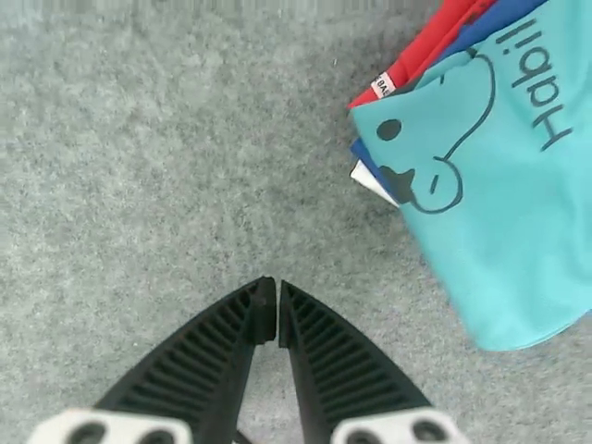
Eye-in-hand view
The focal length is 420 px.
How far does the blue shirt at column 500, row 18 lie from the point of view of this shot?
~0.182 m.
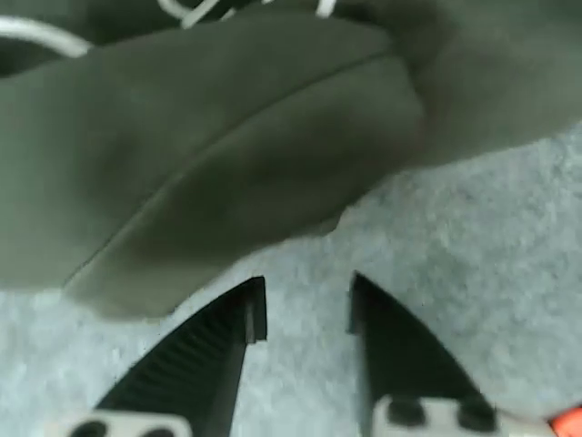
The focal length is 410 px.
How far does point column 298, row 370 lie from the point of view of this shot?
~0.182 m.
